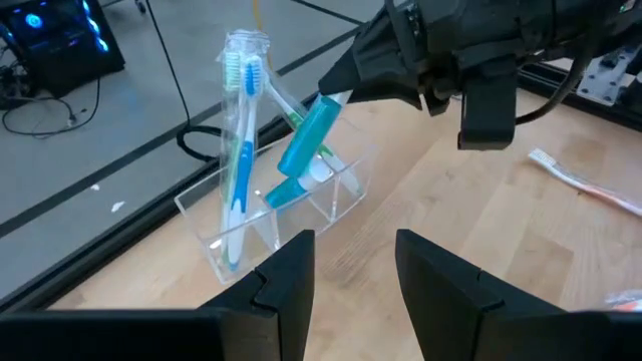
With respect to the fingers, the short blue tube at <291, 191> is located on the left.
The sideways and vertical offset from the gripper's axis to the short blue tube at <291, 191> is 0.038 metres left and 0.045 metres down.
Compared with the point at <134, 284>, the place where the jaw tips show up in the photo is higher.
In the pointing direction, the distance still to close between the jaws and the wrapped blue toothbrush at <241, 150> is 0.138 metres.
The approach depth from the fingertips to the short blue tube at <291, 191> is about 0.160 metres.
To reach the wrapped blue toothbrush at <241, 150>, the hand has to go left.
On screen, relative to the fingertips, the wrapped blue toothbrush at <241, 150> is higher.
